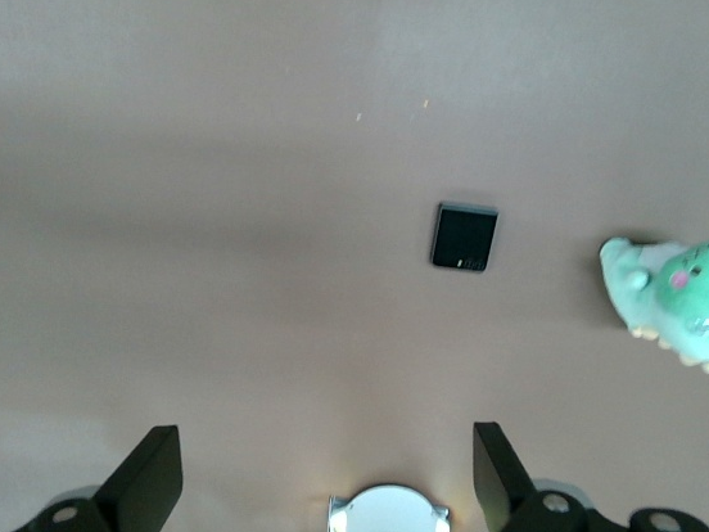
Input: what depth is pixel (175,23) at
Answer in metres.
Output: I'd estimate 0.562 metres.
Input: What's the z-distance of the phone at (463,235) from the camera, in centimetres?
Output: It's about 63.3 centimetres away.
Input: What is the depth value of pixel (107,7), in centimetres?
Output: Around 55.8 centimetres.
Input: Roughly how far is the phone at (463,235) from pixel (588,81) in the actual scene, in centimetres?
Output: That's roughly 23.2 centimetres.
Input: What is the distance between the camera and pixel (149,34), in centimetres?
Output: It's 56.6 centimetres away.
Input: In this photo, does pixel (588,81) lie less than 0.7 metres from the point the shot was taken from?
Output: Yes.
